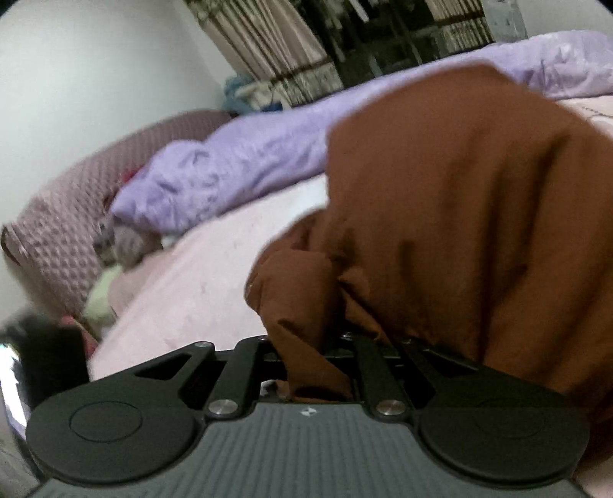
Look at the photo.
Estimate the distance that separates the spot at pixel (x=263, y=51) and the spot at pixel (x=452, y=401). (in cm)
270 centimetres.
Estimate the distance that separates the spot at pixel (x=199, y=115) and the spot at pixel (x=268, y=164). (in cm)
162 centimetres.
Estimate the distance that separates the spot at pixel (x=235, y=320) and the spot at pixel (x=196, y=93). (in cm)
250 centimetres.
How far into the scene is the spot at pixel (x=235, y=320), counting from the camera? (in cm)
31 centimetres.
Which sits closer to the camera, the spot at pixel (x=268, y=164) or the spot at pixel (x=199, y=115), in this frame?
The spot at pixel (x=268, y=164).
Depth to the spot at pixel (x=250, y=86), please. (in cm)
220 centimetres.
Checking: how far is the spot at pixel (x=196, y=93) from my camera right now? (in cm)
210 centimetres.
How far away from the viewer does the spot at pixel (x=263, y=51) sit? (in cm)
202 centimetres.
